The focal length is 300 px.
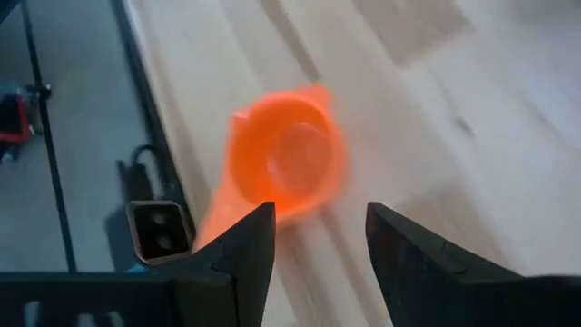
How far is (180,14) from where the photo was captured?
0.269 meters

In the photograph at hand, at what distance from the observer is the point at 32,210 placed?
174.7 centimetres

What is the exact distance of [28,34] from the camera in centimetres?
193.5

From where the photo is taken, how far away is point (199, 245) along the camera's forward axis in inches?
7.12

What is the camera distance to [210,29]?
0.823 ft

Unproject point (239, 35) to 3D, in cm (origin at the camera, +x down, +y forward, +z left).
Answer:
(-10.5, 23.7, 4.4)

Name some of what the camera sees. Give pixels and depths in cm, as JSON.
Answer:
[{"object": "cup", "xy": [286, 159], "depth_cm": 19.6}]

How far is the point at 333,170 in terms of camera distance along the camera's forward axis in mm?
158

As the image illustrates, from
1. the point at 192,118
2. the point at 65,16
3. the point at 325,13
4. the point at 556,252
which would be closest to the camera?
the point at 556,252

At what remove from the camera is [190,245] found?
0.213 metres

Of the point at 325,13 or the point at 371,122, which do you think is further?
the point at 325,13

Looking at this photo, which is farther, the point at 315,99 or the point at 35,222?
the point at 35,222

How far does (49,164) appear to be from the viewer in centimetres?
172.7

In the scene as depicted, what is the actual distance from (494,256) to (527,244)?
0.016 m

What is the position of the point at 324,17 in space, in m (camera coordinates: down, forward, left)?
(-0.105, 0.207, -0.021)

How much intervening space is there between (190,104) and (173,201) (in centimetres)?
8.1

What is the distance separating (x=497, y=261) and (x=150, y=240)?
0.201m

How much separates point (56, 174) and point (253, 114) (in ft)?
6.598
